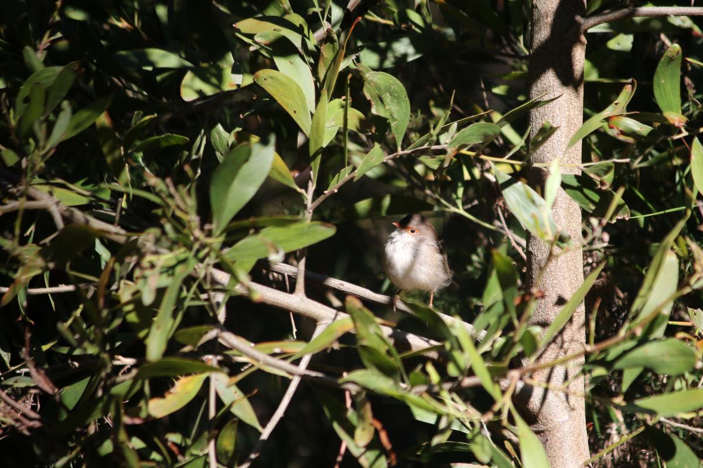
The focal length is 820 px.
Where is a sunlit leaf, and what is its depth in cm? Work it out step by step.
Position in the image: (239, 179)
Opposite edges: (213, 229), (270, 136)
Span in pixels = sqrt((270 - 213)^2 + (229 - 136)^2) = 109 px
Physical span ≈ 6.3 cm
Distance = focal length * physical span / span in pixels = 820 * 6.3 / 109 = 47.4 cm
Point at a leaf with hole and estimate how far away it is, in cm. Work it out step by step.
Position in the image: (389, 102)
Opposite edges: (373, 71), (402, 143)
Span in pixels = sqrt((402 - 373)^2 + (143 - 71)^2) = 78 px
Physical span ≈ 5.6 cm
Distance = focal length * physical span / span in pixels = 820 * 5.6 / 78 = 58.9 cm
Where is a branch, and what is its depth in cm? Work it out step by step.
Position in the image: (365, 295)
Opposite edges: (263, 265), (485, 333)
Span in pixels = sqrt((485 - 263)^2 + (333 - 265)^2) = 232 px
Physical span ≈ 18.2 cm
Distance = focal length * physical span / span in pixels = 820 * 18.2 / 232 = 64.3 cm
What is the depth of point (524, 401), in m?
0.60
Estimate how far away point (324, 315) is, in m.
0.58
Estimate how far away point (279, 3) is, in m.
0.63
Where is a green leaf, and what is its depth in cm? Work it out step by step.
Position in the image: (280, 240)
Opposite edges: (224, 254), (333, 227)
Span in pixels = sqrt((333 - 224)^2 + (254 - 227)^2) = 112 px
Physical span ≈ 6.8 cm
Distance = focal length * physical span / span in pixels = 820 * 6.8 / 112 = 49.8 cm
